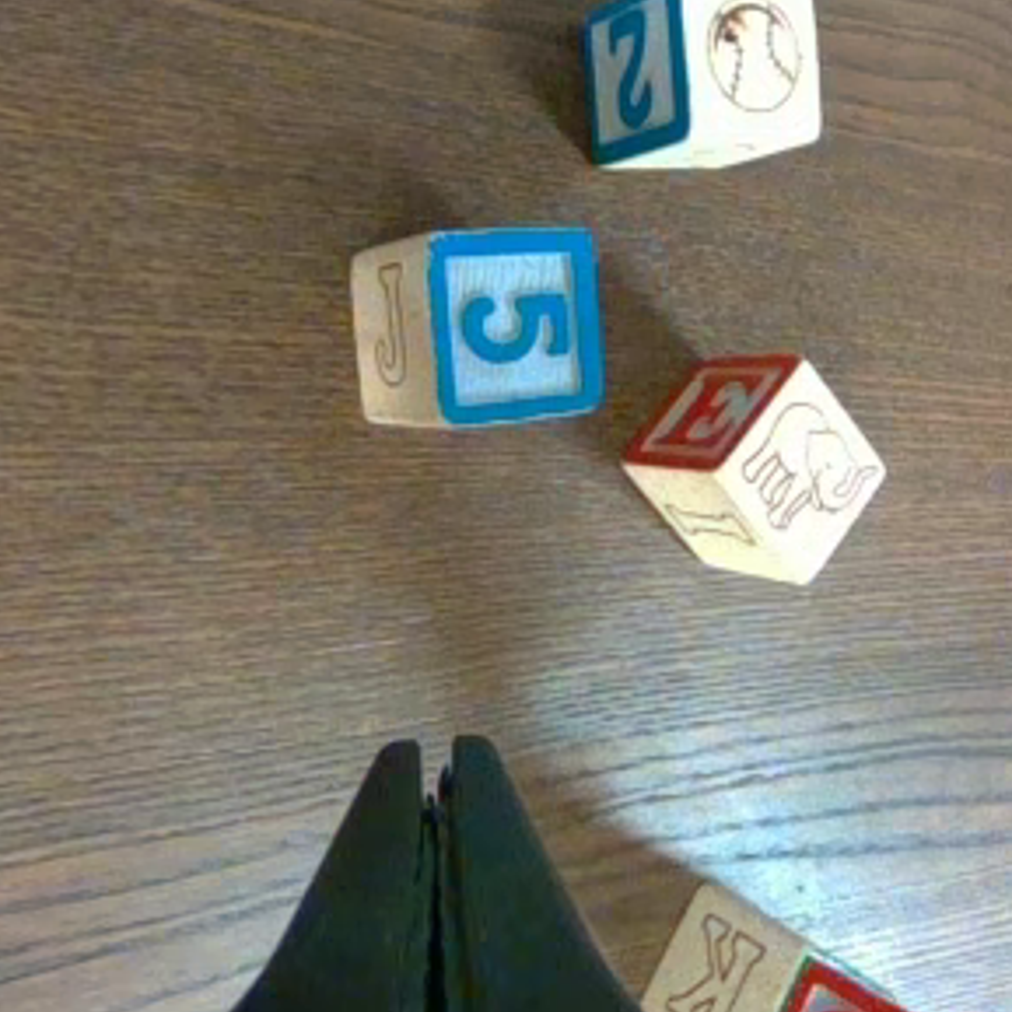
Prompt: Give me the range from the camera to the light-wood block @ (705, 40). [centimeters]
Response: Somewhere near 19.7 centimeters.

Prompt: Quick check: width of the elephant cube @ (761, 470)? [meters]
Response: About 0.041 meters, judging by the image.

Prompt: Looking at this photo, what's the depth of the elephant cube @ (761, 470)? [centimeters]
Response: Maybe 20.3 centimeters.

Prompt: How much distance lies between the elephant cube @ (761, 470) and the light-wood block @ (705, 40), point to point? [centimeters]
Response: ~7.6 centimeters

